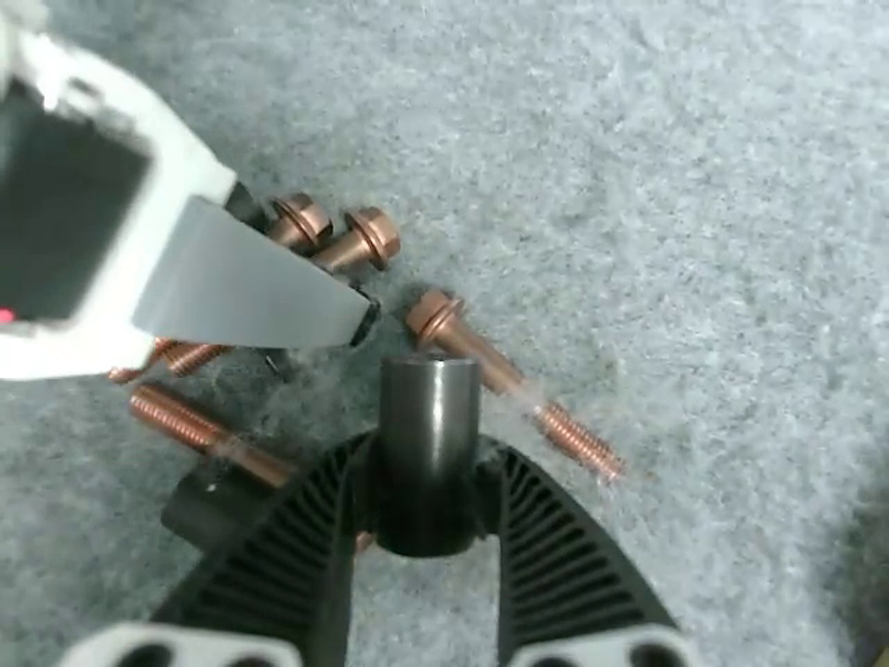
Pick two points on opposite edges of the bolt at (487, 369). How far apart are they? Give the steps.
Physical size ≈ 6.3 cm
Edge pixels: (419, 302), (586, 466)
Size in pixels = √((586 − 419)² + (466 − 302)²) = 234 px
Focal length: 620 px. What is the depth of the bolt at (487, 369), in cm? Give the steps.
Distance = focal length × physical size ÷ size in pixels = 620 × 6.3 ÷ 234 = 16.7 cm
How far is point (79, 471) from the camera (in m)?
0.157
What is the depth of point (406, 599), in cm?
15.3
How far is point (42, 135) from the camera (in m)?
0.085
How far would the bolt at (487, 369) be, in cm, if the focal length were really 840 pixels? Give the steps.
Distance = focal length × physical size ÷ size in pixels = 840 × 6.3 ÷ 234 = 22.6 cm
